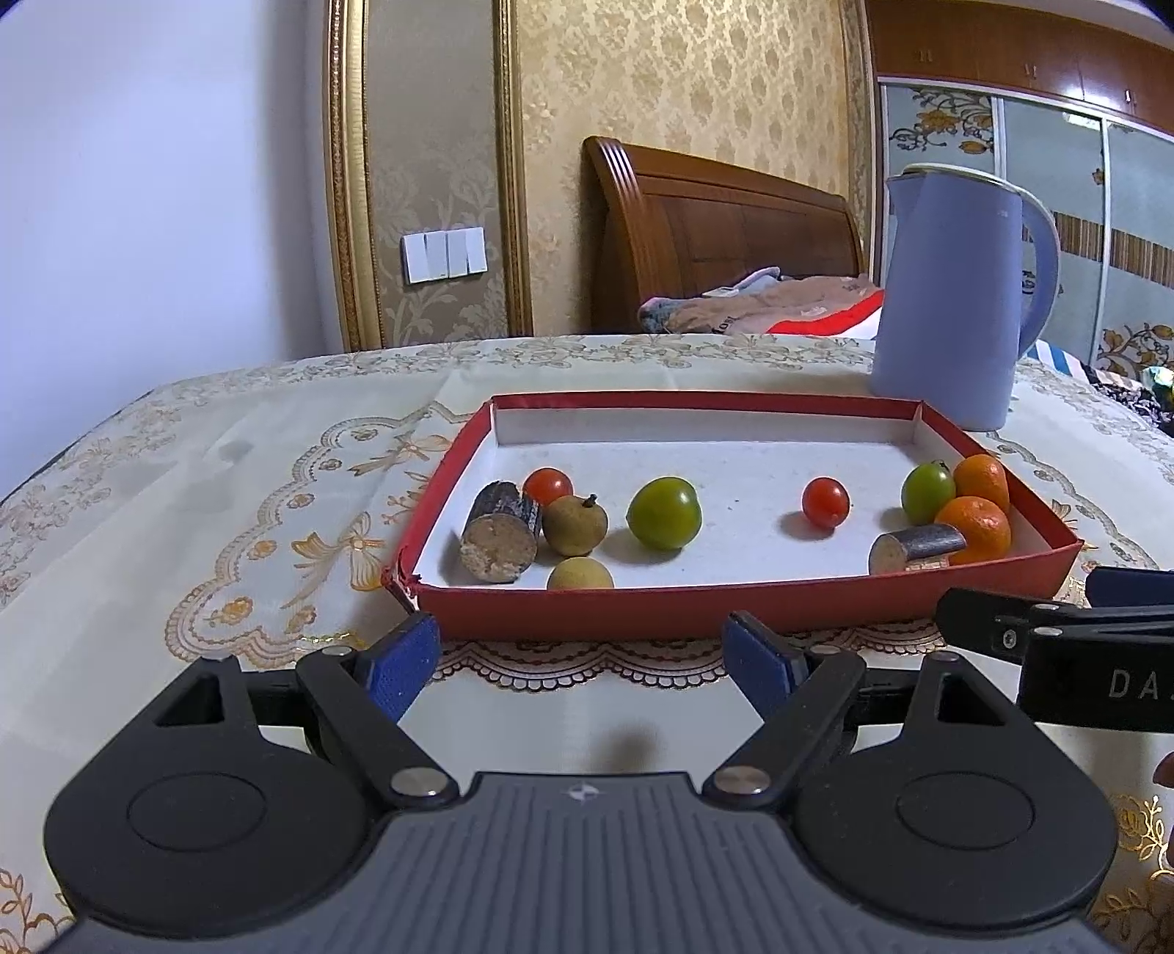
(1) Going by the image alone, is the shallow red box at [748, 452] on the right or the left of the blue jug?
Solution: left
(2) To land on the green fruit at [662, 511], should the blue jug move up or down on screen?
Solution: down
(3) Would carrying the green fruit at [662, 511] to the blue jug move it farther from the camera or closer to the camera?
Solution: farther
